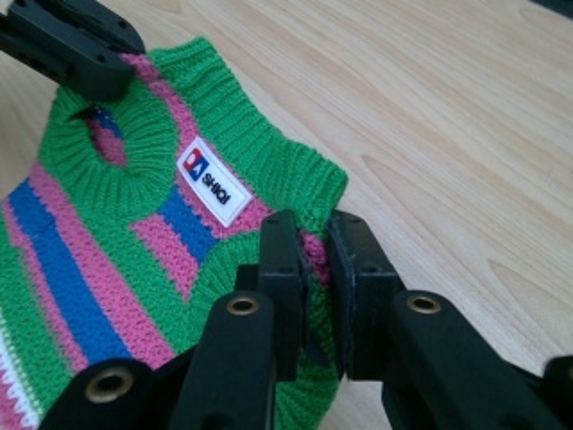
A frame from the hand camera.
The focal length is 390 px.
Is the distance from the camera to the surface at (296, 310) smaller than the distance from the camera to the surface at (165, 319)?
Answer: yes
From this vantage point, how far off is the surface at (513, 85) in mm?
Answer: 227mm
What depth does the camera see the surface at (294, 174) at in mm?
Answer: 120mm
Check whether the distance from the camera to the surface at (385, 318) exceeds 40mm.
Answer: yes
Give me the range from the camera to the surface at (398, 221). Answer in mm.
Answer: 181mm
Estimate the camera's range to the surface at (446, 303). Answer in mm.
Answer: 69mm
